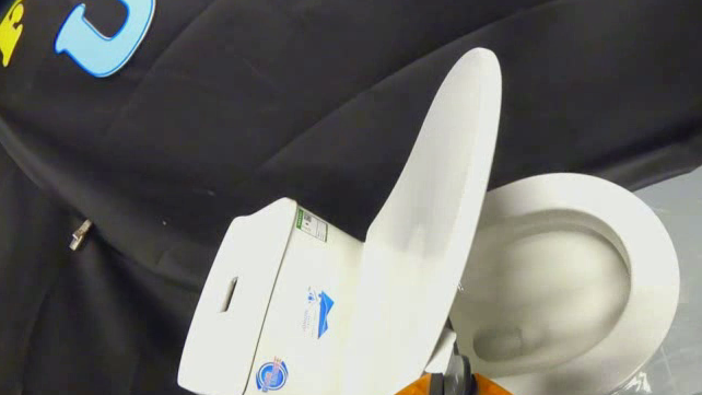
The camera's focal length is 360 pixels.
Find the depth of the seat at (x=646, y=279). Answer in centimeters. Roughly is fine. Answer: About 29cm.
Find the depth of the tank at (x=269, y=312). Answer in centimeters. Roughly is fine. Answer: About 48cm.
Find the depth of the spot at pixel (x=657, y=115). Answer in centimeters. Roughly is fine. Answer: About 62cm.
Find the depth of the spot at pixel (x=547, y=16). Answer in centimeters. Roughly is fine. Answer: About 53cm.
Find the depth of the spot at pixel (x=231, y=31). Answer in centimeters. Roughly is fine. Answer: About 62cm.
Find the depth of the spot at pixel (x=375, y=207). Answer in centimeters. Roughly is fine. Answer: About 93cm.
